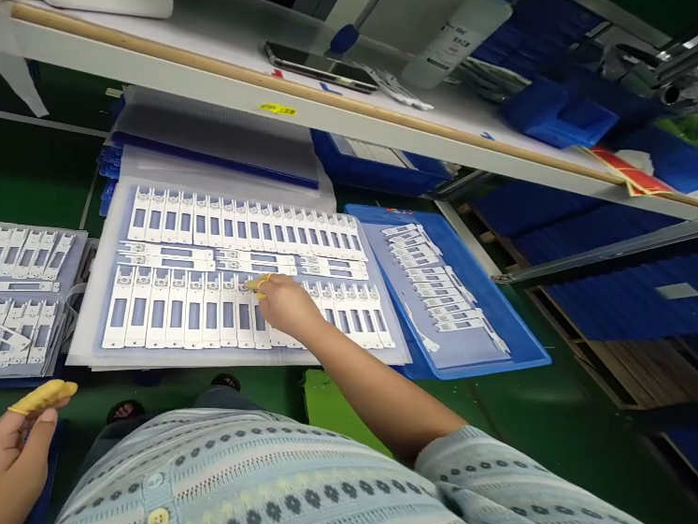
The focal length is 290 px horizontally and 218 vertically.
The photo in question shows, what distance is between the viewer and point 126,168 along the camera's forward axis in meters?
0.44

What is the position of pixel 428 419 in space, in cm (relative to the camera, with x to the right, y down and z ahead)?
(7.1, 21.0, 35.6)

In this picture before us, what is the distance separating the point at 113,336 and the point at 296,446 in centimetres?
25.6

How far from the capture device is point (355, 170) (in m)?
1.24

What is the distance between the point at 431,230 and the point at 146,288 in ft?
3.07

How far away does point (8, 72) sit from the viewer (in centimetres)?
19.8

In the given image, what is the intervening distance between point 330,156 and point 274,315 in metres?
0.98

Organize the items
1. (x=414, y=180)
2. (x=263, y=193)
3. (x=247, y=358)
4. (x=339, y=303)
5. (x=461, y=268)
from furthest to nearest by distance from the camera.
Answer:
(x=414, y=180) → (x=461, y=268) → (x=263, y=193) → (x=339, y=303) → (x=247, y=358)

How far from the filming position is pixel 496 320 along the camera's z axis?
40.71 inches

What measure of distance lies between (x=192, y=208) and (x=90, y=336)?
310 mm

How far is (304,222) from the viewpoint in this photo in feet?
1.98

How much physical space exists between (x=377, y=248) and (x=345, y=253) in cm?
31.1

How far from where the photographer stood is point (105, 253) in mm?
324

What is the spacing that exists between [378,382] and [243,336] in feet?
0.57

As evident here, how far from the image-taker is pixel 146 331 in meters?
0.31

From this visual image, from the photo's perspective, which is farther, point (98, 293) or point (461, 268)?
point (461, 268)

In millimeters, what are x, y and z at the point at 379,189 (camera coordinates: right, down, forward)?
(112, -398, 1373)

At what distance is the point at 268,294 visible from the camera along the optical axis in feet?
1.23

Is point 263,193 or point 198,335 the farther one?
point 263,193

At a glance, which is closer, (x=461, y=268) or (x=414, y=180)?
(x=461, y=268)

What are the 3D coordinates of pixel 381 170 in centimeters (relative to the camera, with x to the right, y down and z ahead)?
(11.8, -49.0, 134.2)

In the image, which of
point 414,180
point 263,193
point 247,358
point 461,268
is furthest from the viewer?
point 414,180

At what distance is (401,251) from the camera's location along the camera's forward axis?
96.9 centimetres
